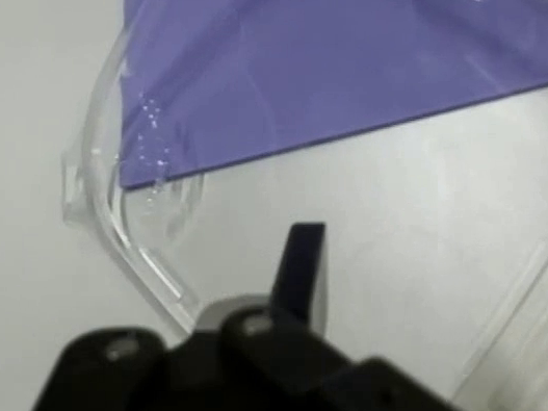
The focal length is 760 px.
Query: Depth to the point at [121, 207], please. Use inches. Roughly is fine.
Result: 11
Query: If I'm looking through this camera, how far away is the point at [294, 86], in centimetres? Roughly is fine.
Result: 26
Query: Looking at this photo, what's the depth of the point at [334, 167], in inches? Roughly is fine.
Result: 10
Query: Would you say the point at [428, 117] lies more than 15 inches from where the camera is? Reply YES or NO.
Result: NO.
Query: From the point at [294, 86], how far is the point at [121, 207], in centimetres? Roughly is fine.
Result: 8
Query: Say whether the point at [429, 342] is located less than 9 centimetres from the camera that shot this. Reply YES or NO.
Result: NO.
